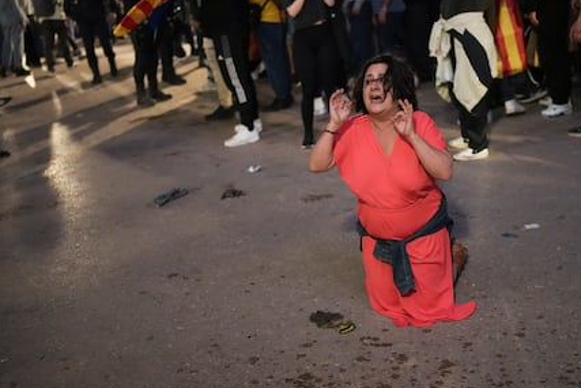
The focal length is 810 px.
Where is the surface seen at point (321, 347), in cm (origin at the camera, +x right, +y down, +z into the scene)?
(14, 69, 370)

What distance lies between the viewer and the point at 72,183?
728 centimetres

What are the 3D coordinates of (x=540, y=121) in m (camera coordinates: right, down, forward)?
(2.38, -0.68, 7.60)

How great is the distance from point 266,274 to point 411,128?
4.71 feet

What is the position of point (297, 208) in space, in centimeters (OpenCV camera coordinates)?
(5, 11, 579)

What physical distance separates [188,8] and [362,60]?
247cm

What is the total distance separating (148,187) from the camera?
6.84 metres

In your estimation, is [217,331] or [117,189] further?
[117,189]

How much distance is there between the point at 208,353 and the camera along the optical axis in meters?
3.76

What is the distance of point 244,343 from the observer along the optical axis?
12.5 ft

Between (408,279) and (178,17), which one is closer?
(408,279)

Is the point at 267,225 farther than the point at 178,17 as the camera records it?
No

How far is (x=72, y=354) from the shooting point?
3.91 meters

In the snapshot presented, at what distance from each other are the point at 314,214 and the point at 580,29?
2.49 metres

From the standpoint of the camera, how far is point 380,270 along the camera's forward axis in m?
3.96

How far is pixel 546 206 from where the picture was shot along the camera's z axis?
17.2ft

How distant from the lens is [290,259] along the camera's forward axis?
485 centimetres

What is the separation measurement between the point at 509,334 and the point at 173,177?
13.3 ft

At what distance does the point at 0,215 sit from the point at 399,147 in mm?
3882

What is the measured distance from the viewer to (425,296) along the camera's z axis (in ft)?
12.6

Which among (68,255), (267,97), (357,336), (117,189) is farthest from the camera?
(267,97)

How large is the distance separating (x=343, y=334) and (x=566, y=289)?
1.17 meters

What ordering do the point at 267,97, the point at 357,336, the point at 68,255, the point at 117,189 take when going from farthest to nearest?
the point at 267,97, the point at 117,189, the point at 68,255, the point at 357,336
